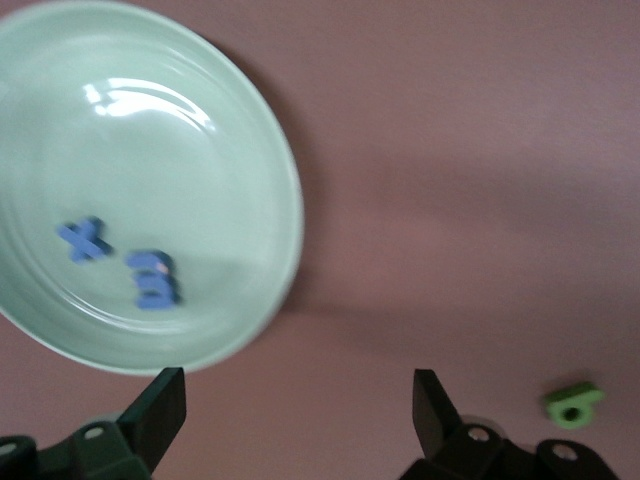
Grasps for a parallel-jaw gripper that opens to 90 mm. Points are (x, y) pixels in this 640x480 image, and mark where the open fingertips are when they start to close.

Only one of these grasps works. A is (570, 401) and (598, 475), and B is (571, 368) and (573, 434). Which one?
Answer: B

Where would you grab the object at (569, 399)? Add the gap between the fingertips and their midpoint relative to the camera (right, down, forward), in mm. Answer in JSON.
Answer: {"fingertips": [[562, 376], [582, 429]], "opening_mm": 45, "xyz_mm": [162, 103, 249]}

